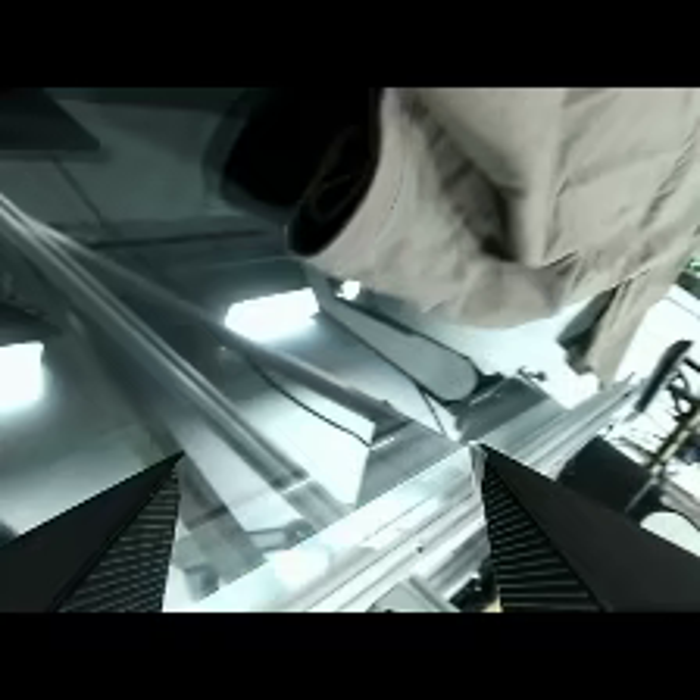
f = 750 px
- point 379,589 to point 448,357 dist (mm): 166
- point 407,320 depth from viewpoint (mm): 366
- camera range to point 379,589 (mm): 487
